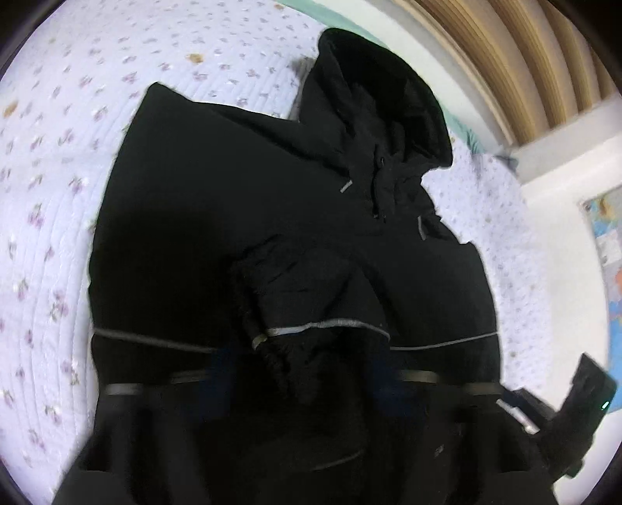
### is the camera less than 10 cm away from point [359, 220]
No

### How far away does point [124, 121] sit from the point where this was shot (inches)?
~4.7 in

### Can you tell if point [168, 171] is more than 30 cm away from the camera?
No

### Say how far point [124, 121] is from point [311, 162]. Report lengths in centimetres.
~15.9 cm

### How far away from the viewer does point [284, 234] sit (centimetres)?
~15.7 cm

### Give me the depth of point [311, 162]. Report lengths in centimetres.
~18.6 cm

